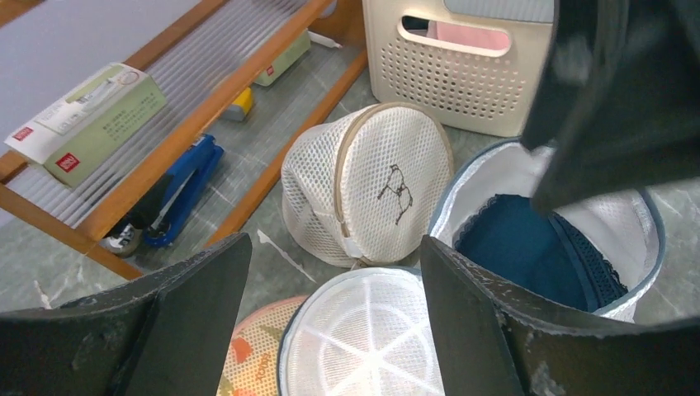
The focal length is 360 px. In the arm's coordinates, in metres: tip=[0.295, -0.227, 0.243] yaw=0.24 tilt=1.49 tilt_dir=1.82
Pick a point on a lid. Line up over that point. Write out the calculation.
Lid: at (358, 348)
Going straight down, the gripper lands at: (365, 340)
Offset right in the image ≈ -0.006 m
Offset up in the image ≈ -0.006 m
Image right, in the arm's axes = (cos(yaw), sin(yaw)) = (cos(0.24), sin(0.24)) = (0.971, 0.238)
Image up, in the arm's axes = (-sin(yaw), cos(yaw)) = (-0.238, 0.971)
Move = offset right × image right + offset up × image up = -0.006 × (0.971, 0.238) + (-0.006) × (-0.238, 0.971) = (-0.004, -0.007) m
Target = tip + move = (0.295, -0.227) + (-0.004, -0.007) = (0.291, -0.234) m
Distance to move = √((-0.004)² + (-0.007)²) = 0.008 m
Lined up before the move (within 0.02 m)? 0.008 < 0.02, so yes
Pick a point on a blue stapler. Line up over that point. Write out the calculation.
Blue stapler: at (152, 224)
Going straight down, the gripper lands at: (365, 340)
Offset right in the image ≈ -0.237 m
Offset up in the image ≈ 0.130 m
Image right, in the arm's axes = (cos(yaw), sin(yaw)) = (cos(0.24), sin(0.24)) = (0.971, 0.238)
Image up, in the arm's axes = (-sin(yaw), cos(yaw)) = (-0.238, 0.971)
Move = offset right × image right + offset up × image up = -0.237 × (0.971, 0.238) + 0.130 × (-0.238, 0.971) = (-0.261, 0.070) m
Target = tip + move = (0.295, -0.227) + (-0.261, 0.070) = (0.034, -0.157) m
Distance to move = √((-0.261)² + 0.070²) = 0.270 m
Lined up before the move (within 0.02 m)? 0.270 ≥ 0.02, so no
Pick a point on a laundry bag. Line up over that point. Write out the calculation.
Laundry bag: at (368, 172)
Going straight down, the gripper lands at: (365, 340)
Offset right in the image ≈ 0.009 m
Offset up in the image ≈ 0.126 m
Image right, in the arm's axes = (cos(yaw), sin(yaw)) = (cos(0.24), sin(0.24)) = (0.971, 0.238)
Image up, in the arm's axes = (-sin(yaw), cos(yaw)) = (-0.238, 0.971)
Move = offset right × image right + offset up × image up = 0.009 × (0.971, 0.238) + 0.126 × (-0.238, 0.971) = (-0.021, 0.124) m
Target = tip + move = (0.295, -0.227) + (-0.021, 0.124) = (0.274, -0.103) m
Distance to move = √((-0.021)² + 0.124²) = 0.126 m
Lined up before the move (within 0.02 m)? 0.126 ≥ 0.02, so no
